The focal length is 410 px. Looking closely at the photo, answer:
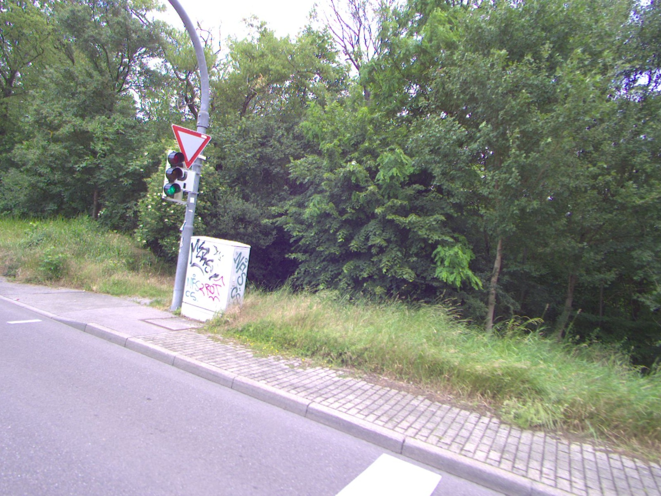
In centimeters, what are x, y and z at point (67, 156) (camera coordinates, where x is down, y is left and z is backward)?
(-304, 904, -1354)

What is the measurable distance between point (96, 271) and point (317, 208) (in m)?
5.71

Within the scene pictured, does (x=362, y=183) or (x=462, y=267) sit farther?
(x=362, y=183)

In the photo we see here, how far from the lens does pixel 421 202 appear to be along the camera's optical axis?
991cm

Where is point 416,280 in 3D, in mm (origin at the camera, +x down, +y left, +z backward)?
(718, -1974, -9546)

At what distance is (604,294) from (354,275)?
349 inches

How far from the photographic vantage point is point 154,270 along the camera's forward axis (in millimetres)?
12128

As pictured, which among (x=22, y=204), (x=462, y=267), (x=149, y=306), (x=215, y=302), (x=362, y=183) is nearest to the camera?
(x=215, y=302)

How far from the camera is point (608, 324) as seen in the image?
12933 mm

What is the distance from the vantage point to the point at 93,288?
9.27 m

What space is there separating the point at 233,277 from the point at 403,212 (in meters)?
4.61

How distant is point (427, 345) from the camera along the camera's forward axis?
5.66m

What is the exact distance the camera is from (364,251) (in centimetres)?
1209

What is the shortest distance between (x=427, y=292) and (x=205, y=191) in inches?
274

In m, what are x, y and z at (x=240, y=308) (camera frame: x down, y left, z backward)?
(1.07, 1.64, -7.28)

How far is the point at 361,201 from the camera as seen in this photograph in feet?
33.6

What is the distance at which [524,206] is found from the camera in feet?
26.8

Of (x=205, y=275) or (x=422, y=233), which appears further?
(x=422, y=233)

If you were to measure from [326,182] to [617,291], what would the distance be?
10.1 m

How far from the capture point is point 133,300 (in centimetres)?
876

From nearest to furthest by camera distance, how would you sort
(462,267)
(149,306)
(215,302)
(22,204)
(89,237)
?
1. (215,302)
2. (149,306)
3. (462,267)
4. (89,237)
5. (22,204)

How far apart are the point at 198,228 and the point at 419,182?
6.50m
